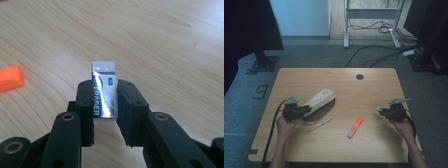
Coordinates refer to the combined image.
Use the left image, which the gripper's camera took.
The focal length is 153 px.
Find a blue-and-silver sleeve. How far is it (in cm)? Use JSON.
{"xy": [103, 91], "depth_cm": 9.0}
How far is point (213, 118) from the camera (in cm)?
13.4
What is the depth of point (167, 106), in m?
0.143
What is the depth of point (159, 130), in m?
0.060
